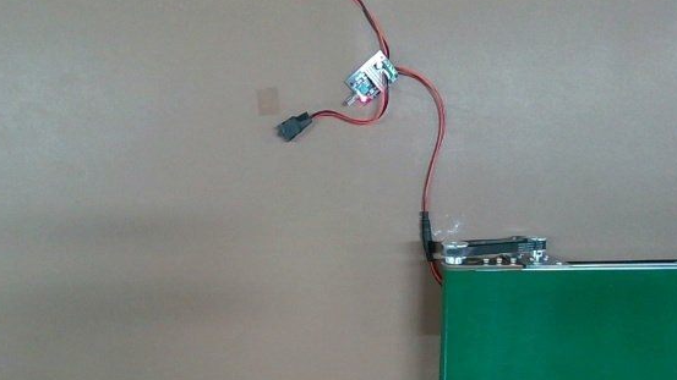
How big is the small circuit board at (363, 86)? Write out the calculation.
True size ≈ 6.2 cm
Endpoints: (347, 100), (390, 63)
Size in the image = √((390 − 347)² + (100 − 63)²) = 57 px
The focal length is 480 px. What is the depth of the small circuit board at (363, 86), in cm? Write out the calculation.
Depth = focal length × true size / size in the image = 480 × 6.2 / 57 = 52.2 cm
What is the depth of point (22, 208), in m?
0.557
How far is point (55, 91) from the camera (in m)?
0.534
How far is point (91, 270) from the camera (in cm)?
57.0
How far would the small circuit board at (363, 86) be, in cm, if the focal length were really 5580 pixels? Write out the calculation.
Depth = focal length × true size / size in the image = 5580 × 6.2 / 57 = 606.9 cm
